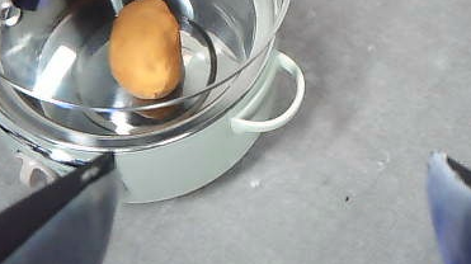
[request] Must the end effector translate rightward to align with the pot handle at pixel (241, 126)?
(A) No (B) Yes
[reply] (A)
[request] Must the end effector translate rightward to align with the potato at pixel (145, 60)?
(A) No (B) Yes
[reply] (A)
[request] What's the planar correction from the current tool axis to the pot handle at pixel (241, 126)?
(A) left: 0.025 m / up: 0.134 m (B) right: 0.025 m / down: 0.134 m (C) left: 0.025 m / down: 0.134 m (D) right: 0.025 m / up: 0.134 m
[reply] (C)
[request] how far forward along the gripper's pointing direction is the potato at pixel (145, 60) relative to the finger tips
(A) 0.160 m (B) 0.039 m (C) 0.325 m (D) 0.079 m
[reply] (C)
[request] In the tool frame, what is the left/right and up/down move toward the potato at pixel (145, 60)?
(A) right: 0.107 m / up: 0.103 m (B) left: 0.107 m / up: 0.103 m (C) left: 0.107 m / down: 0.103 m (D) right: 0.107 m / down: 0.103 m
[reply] (C)
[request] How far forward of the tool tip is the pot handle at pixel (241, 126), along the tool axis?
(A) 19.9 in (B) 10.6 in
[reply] (B)
